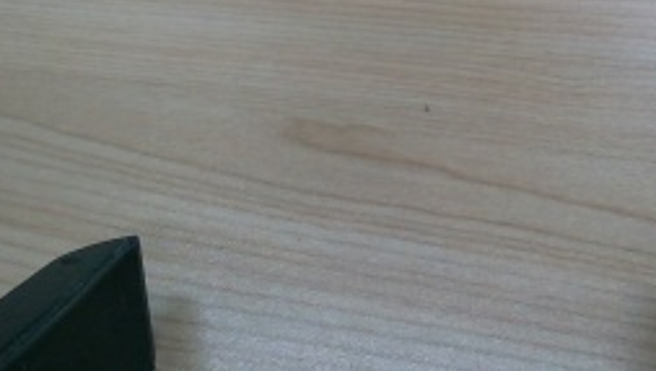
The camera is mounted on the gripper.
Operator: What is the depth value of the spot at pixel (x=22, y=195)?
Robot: About 117 millimetres.
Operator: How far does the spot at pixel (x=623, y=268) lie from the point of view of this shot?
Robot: About 99 millimetres.
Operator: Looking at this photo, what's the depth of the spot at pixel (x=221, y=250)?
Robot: About 108 millimetres.
